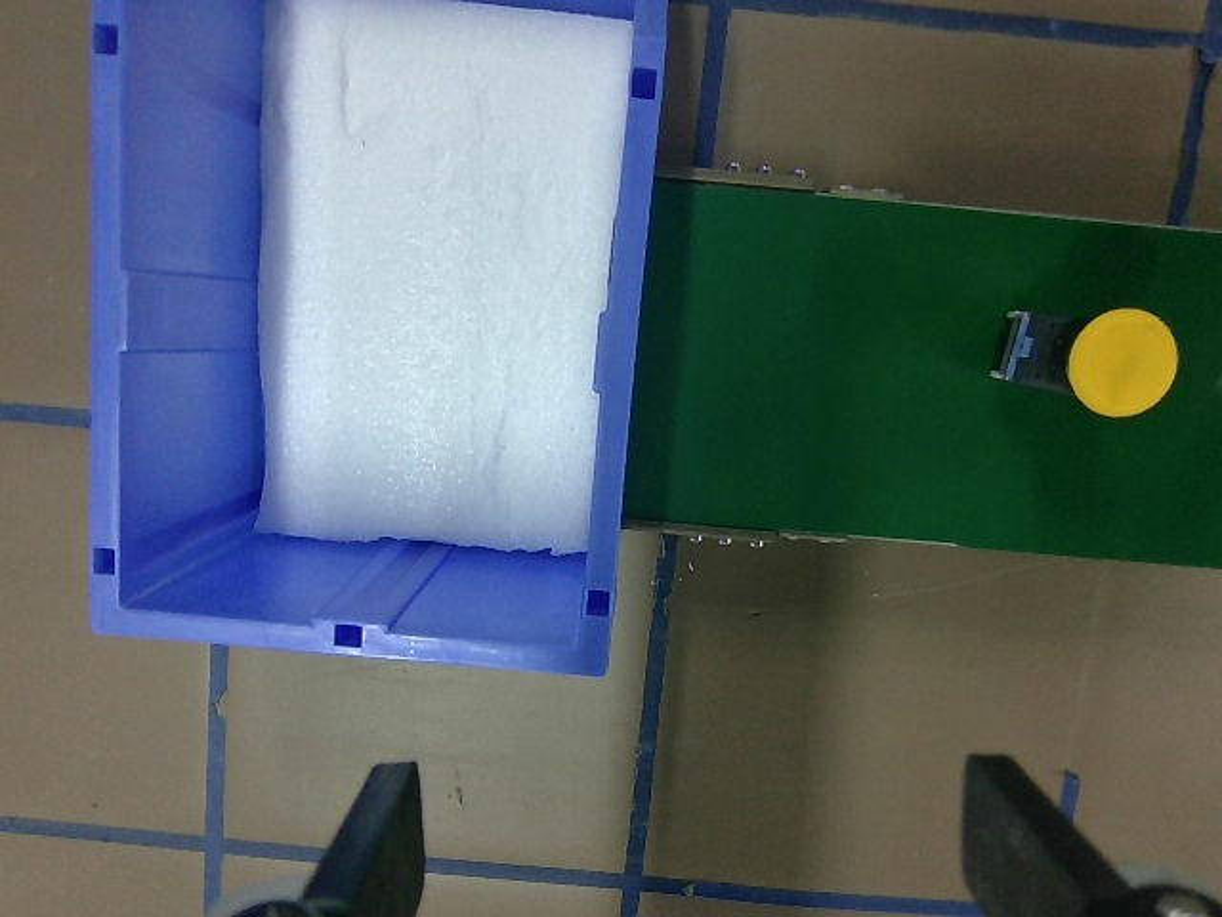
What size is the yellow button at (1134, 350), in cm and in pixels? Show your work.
Actual size ≈ 3.9 cm
Endpoints: (1084, 402), (1163, 322)
Size in the image = √((1163 - 1084)² + (402 - 322)²) = 112 px
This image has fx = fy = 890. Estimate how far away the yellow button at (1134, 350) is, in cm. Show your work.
Distance from the camera = focal length · actual size / size in the image = 890 · 3.9 / 112 = 31.0 cm
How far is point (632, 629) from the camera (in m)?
0.487
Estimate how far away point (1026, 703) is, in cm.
49.5
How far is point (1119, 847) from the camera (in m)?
0.512
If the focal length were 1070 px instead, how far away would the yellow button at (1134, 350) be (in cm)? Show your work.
Distance from the camera = focal length · actual size / size in the image = 1070 · 3.9 / 112 = 37.3 cm
